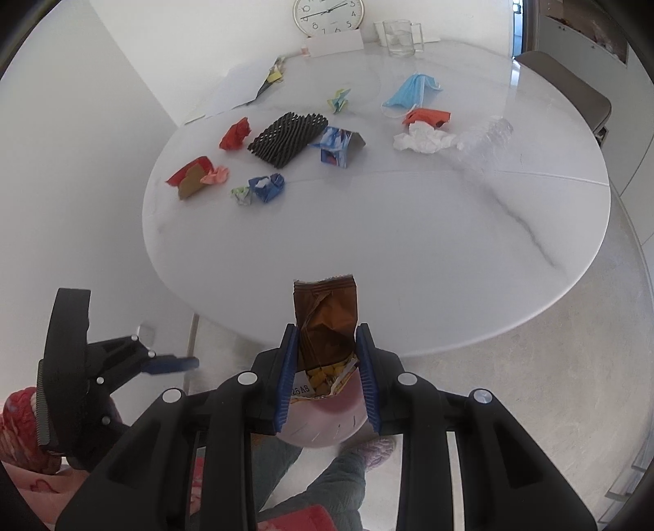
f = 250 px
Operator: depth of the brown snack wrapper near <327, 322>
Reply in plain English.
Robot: Around 0.119m.
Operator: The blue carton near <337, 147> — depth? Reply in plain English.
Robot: The depth is 0.334m.
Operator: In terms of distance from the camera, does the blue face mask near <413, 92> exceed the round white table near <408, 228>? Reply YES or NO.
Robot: YES
